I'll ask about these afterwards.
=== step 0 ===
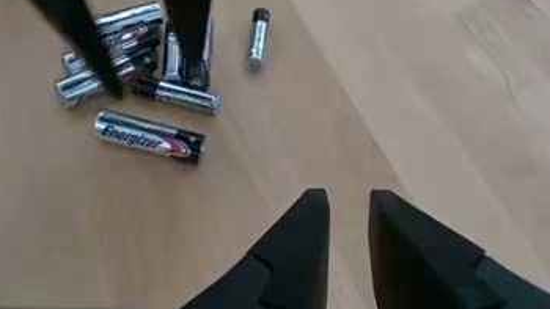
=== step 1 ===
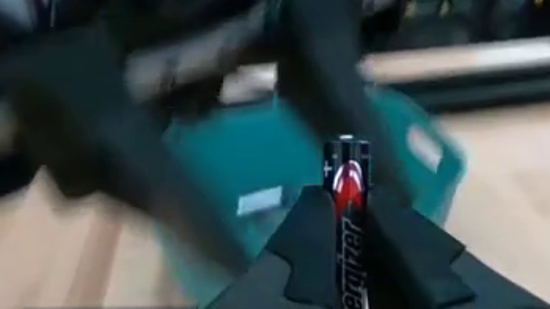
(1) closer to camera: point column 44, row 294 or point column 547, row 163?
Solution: Point column 44, row 294
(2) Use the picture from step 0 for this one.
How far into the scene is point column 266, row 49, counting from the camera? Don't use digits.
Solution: Twenty-nine centimetres
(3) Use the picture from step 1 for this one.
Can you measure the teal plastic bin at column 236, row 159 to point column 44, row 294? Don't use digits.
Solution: Seventeen centimetres
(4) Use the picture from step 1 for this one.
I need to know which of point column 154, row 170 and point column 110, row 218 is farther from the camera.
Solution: Point column 110, row 218
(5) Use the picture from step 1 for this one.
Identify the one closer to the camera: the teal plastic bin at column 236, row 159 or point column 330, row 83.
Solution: Point column 330, row 83
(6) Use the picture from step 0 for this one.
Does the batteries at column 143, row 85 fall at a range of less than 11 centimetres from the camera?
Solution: No
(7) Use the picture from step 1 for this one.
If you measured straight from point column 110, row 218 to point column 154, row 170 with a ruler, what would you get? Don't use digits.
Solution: Thirty-four centimetres
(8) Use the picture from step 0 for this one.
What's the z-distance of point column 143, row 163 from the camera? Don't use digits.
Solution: Twenty-four centimetres
